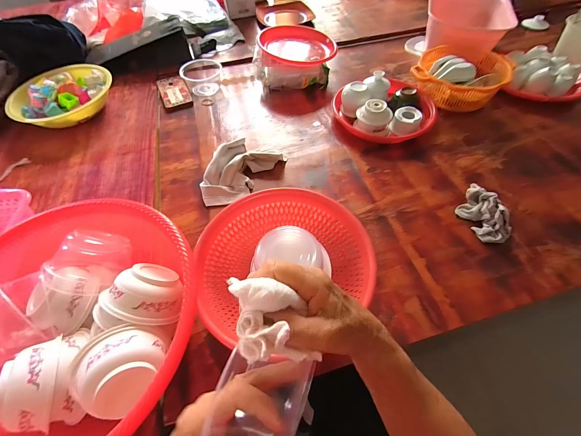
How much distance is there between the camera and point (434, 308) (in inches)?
17.18

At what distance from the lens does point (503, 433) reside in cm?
36.3

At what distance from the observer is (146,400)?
0.277m

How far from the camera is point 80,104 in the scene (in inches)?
27.47

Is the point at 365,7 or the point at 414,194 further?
the point at 365,7

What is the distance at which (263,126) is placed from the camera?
706 millimetres

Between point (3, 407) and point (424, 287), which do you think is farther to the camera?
point (424, 287)

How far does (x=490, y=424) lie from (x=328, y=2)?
54.61 inches

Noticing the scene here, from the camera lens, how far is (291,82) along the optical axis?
0.775 m

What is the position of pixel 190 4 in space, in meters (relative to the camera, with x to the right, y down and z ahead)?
(-0.380, -0.808, 1.036)

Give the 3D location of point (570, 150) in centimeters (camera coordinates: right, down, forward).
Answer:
(62.9, -15.2, 61.4)

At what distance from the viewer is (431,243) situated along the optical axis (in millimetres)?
501

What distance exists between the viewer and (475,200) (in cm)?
52.6

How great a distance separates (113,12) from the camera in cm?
100.7

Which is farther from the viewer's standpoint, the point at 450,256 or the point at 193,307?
the point at 450,256

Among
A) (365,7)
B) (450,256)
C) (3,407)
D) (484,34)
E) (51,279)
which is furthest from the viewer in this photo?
(365,7)

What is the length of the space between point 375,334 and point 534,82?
851 millimetres

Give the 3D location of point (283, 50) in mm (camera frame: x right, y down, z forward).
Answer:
(-21, -486, 794)

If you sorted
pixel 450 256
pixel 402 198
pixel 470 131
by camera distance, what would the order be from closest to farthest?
pixel 450 256 → pixel 402 198 → pixel 470 131

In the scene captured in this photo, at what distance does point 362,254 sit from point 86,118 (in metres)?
0.762

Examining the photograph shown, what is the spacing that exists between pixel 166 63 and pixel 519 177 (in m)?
1.029

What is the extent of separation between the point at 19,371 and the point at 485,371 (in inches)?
23.23

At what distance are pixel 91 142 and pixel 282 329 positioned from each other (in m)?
0.761
